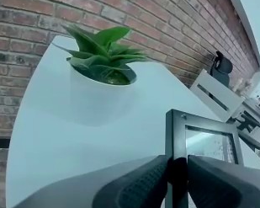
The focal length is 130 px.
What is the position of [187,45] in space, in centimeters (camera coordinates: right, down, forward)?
(38.4, -42.3, 77.7)

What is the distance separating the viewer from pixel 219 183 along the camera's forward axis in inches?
2.35

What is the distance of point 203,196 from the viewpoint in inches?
2.98

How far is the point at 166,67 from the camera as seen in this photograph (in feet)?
2.815

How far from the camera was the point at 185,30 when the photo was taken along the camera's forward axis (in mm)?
695

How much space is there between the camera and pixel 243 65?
1306 mm

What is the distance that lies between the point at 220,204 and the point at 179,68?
3.198 ft

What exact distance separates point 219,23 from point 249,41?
2.677 ft

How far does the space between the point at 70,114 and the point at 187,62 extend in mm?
919

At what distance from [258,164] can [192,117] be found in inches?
15.67

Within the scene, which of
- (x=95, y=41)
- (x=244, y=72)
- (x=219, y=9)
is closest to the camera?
(x=95, y=41)

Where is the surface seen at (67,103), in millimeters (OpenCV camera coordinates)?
(-122, 0, 256)

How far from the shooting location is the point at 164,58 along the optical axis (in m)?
0.796

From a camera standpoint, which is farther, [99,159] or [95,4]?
[95,4]

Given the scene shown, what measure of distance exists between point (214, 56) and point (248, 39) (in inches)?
27.12

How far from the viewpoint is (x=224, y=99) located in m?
0.648

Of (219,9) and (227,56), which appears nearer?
(219,9)

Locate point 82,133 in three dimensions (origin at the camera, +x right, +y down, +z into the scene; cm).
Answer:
(-7.9, 4.7, 21.5)

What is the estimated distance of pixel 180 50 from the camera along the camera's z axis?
0.795 meters

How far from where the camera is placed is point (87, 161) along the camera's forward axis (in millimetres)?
181

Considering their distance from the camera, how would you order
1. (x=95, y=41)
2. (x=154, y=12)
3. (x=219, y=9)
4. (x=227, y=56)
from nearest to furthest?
(x=95, y=41)
(x=154, y=12)
(x=219, y=9)
(x=227, y=56)

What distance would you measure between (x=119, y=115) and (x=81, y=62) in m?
0.146

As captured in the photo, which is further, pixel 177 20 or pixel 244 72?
pixel 244 72
